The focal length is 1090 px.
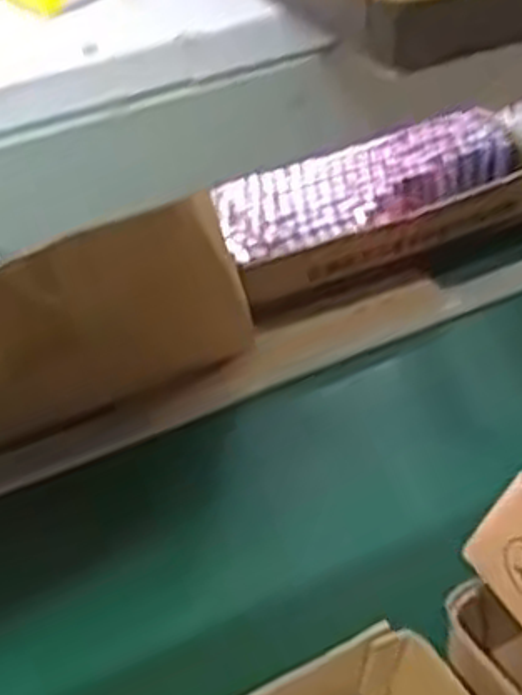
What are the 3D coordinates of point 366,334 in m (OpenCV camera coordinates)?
(0.113, -0.011, 1.203)

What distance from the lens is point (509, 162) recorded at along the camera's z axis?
1.307m

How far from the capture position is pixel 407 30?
34.9 centimetres

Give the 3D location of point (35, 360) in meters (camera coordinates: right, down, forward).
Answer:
(-0.173, 0.011, 0.837)

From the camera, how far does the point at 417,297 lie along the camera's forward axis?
3.956 ft

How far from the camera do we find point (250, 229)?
1.176 metres

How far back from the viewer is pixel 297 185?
1.260 metres

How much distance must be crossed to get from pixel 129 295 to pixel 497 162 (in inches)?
23.60

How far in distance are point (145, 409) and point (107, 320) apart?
0.271 metres

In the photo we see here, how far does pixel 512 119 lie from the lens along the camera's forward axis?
1.466 meters

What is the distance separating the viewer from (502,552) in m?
0.686

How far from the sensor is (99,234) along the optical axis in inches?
32.91

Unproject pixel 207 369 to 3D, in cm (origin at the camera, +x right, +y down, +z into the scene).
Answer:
(-5.5, 2.4, 111.3)

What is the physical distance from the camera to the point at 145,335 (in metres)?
0.899
